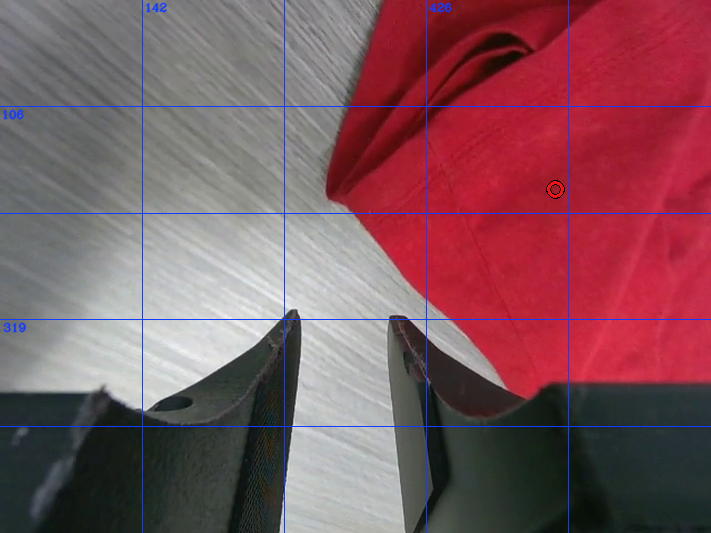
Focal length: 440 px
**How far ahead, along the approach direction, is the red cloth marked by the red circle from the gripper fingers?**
2.9 inches

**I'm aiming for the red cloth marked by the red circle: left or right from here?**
Right

